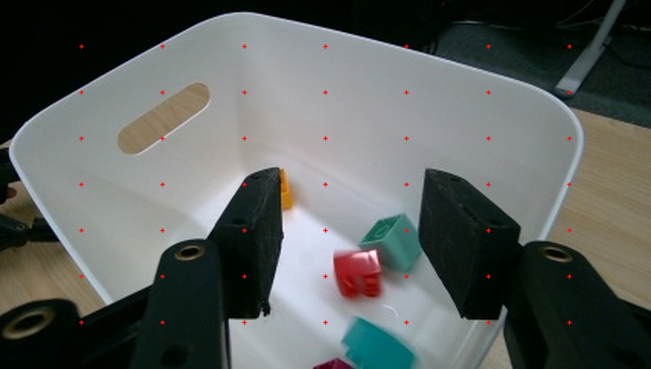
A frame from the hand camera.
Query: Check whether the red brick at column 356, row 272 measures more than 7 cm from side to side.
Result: Nope
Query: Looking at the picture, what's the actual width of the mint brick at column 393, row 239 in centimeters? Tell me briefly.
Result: Close to 4.0 cm.
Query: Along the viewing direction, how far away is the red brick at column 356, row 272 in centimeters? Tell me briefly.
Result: 23.5 cm.
